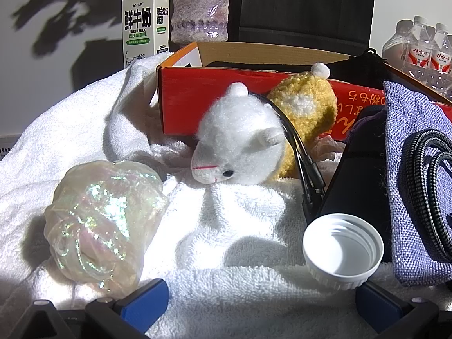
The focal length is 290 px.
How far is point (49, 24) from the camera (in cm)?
52.3
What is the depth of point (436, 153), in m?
0.161
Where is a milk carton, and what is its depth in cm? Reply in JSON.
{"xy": [145, 24], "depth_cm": 41.6}
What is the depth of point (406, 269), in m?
0.134
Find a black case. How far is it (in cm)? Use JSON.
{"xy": [364, 177], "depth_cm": 18.1}
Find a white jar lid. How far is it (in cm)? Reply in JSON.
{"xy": [343, 249], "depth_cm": 14.4}
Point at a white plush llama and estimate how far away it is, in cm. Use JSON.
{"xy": [243, 141], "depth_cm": 15.5}
